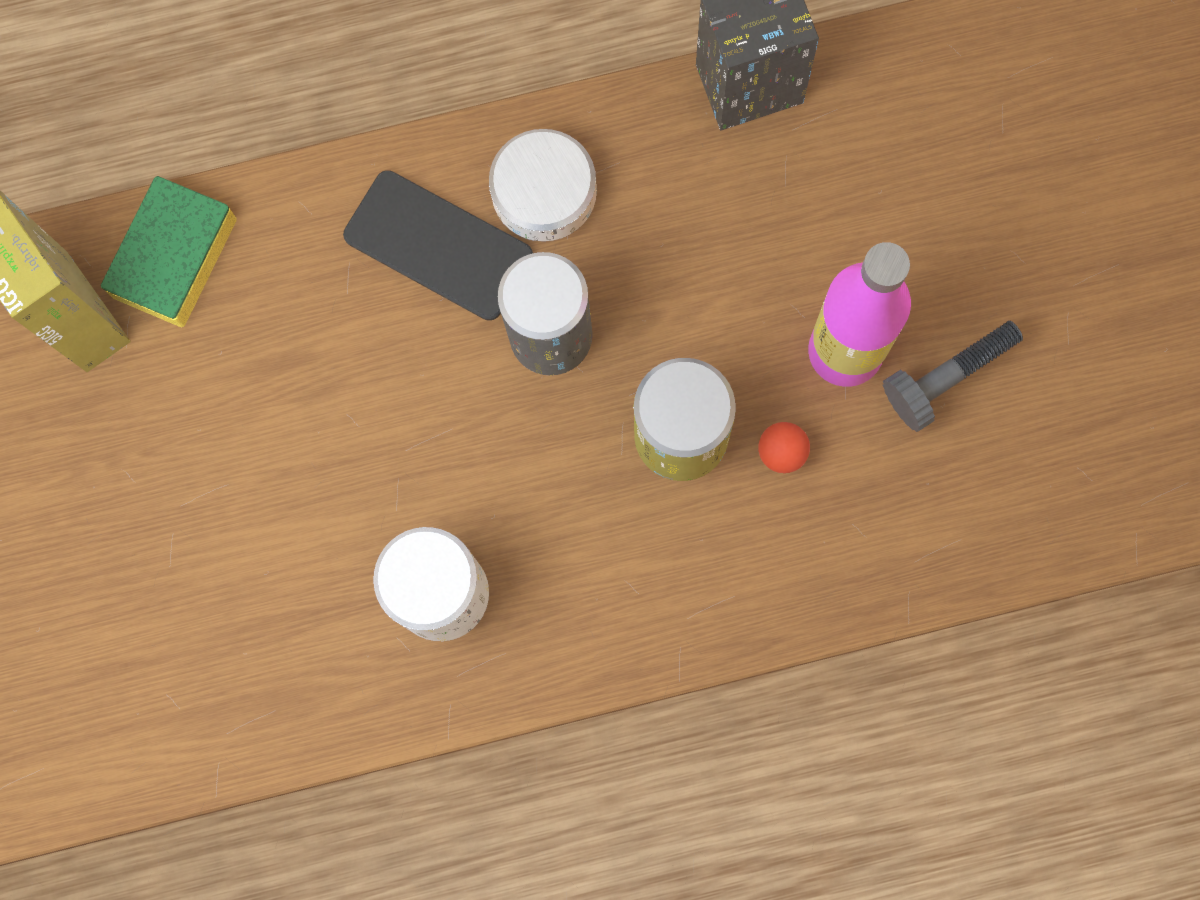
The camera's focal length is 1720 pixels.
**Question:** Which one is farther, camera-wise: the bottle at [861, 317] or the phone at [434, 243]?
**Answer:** The phone, by depth.

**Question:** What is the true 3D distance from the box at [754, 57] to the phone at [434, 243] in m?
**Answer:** Roughly 0.30 meters in a straight line.

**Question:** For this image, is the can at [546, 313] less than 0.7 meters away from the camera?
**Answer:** nope

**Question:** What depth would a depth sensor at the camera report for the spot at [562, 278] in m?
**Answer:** 1.25 meters from the camera.

